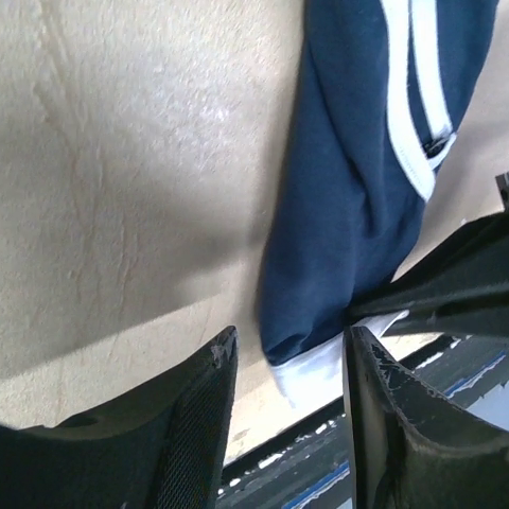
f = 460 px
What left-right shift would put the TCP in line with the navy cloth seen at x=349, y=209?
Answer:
right: 0.017 m
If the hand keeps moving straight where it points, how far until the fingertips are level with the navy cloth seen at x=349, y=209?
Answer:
0.043 m
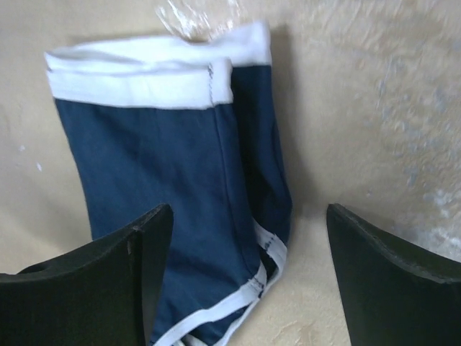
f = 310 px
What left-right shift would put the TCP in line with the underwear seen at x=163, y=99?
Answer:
left: 0.042 m
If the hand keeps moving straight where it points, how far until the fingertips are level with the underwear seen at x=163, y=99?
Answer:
0.044 m
